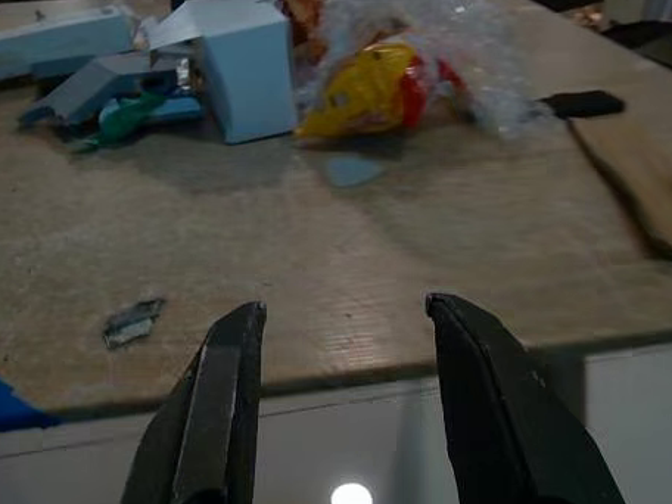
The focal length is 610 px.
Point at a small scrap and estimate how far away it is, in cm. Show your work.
Location: (133, 323)
Edge pixels: (101, 335), (160, 312)
Apparent span = √((160 − 101)² + (335 − 312)²) = 63 px
True span ≈ 2.3 cm
Distance from the camera = focal length × true span / apparent span = 610 × 2.3 / 63 = 22.3 cm
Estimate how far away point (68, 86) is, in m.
0.400
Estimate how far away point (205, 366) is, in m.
0.084
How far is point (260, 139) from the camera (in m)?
0.362
